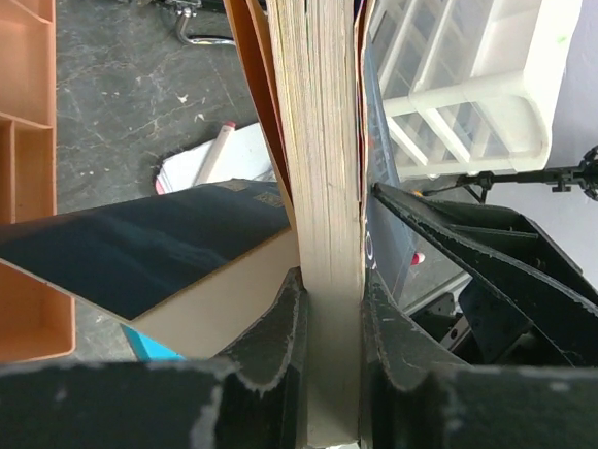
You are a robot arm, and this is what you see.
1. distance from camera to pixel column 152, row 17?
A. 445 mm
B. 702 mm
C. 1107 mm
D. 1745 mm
A
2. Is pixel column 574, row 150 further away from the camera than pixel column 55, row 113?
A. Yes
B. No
A
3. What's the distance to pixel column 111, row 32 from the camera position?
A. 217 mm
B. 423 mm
B
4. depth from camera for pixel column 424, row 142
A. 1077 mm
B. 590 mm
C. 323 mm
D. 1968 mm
B
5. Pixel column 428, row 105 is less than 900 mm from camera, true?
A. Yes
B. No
A
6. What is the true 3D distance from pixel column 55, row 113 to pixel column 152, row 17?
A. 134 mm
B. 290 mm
A
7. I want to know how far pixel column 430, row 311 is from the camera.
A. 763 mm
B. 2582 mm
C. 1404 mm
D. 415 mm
A
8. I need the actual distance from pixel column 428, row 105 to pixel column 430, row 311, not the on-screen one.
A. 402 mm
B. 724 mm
A
